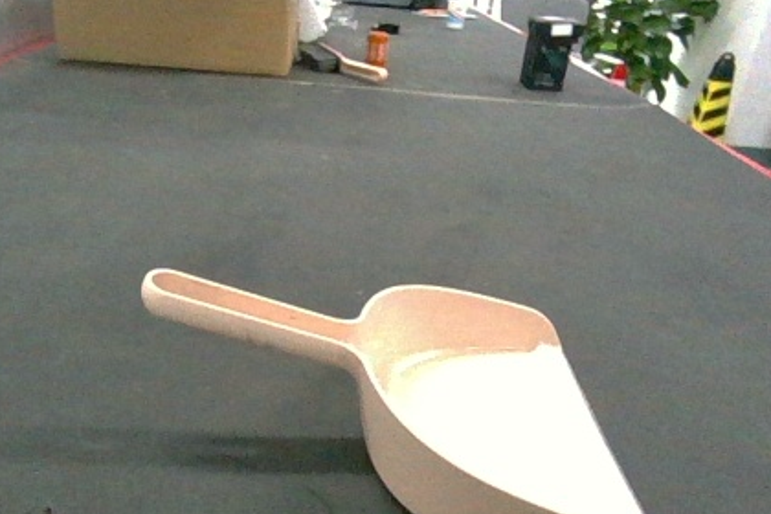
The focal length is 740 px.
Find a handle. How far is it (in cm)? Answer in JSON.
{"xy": [178, 296], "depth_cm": 39.1}
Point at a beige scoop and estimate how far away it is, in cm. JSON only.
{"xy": [483, 439], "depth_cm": 44.9}
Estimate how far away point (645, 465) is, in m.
0.446
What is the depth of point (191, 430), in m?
0.452
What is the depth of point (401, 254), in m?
0.737
